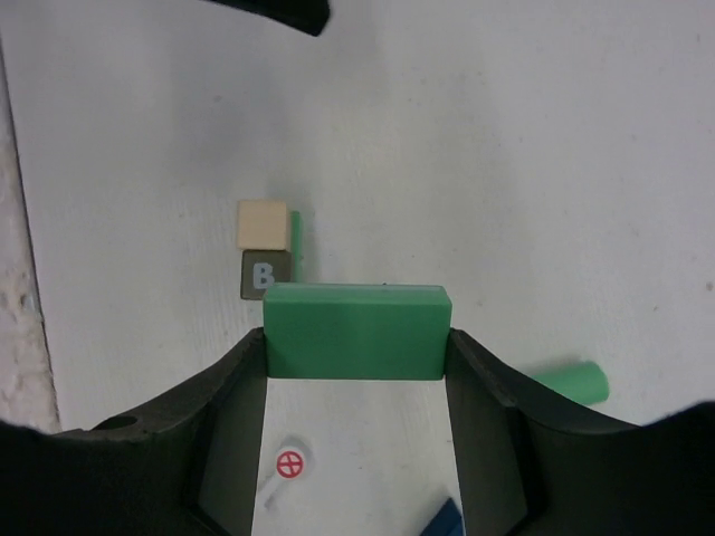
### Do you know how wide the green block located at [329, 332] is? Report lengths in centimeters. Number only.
3.0

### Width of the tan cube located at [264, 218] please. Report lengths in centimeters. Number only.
3.0

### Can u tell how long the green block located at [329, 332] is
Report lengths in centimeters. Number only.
5.7

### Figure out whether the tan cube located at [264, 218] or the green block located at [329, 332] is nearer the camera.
green block

